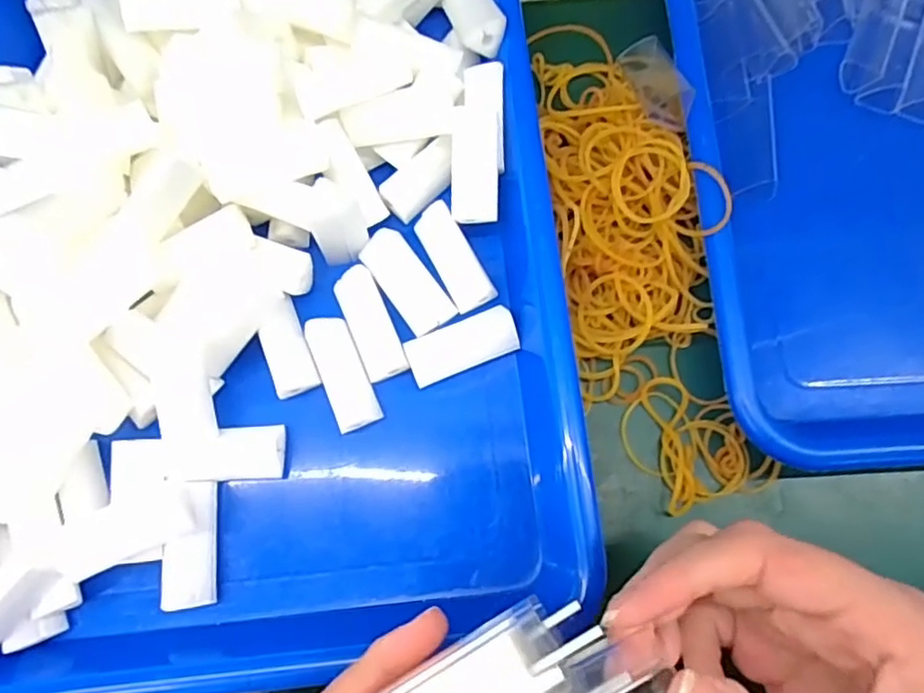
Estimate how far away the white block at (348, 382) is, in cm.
25.2
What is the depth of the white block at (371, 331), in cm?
25.7
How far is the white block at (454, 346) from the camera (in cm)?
25.6
